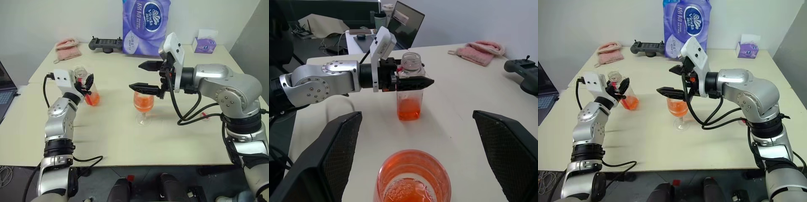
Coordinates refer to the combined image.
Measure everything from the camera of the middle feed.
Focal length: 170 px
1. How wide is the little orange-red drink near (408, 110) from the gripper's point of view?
~51 mm
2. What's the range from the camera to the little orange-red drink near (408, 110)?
~370 mm
